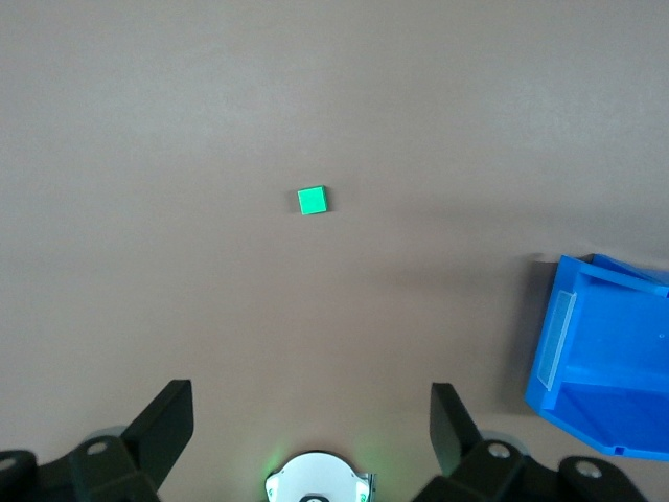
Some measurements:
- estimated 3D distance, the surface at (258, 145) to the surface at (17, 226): 42.0 centimetres
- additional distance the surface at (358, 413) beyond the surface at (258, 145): 10.6 centimetres
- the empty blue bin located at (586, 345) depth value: 65.5 centimetres
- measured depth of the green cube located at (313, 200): 58.3 centimetres
